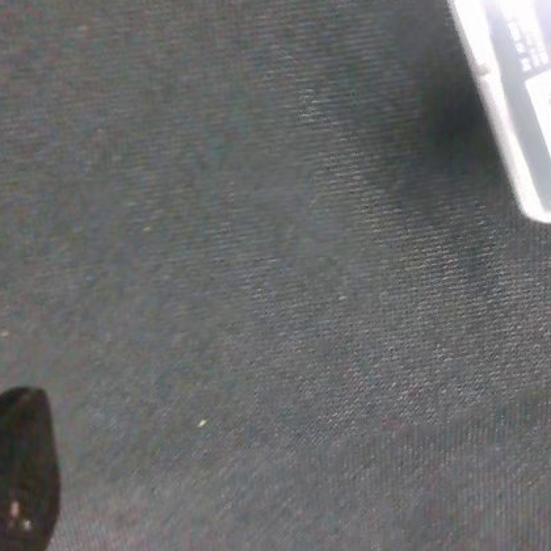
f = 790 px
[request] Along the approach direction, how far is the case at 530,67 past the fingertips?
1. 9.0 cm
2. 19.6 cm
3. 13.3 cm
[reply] 3
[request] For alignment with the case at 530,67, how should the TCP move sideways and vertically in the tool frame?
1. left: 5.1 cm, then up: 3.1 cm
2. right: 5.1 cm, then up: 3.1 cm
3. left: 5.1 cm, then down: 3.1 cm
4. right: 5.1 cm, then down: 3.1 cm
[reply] 2
